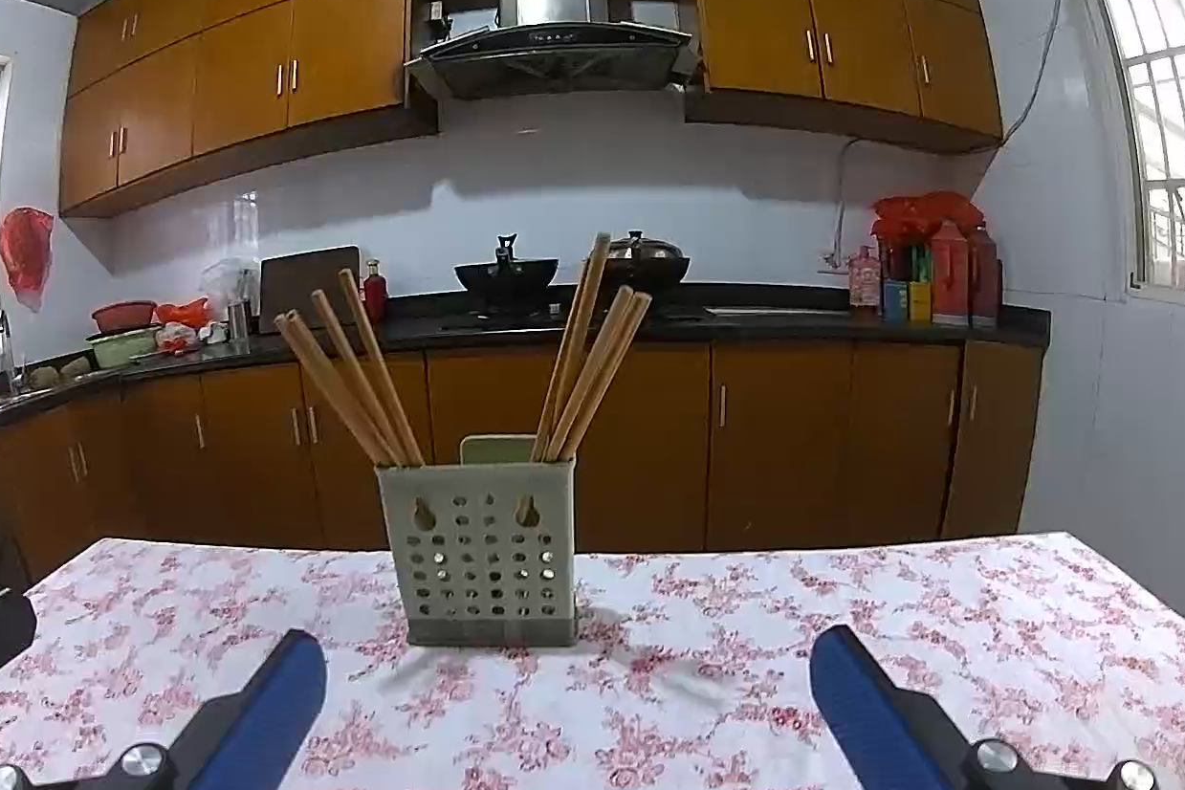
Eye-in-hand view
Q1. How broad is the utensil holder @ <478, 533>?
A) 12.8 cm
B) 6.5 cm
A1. A)

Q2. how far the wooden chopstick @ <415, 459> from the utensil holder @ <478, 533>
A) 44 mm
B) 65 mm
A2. B)

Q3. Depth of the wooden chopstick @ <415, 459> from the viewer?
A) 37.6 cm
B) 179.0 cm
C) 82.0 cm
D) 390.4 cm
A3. A)

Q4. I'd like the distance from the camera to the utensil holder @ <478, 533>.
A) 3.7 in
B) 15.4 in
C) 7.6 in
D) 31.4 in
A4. B)

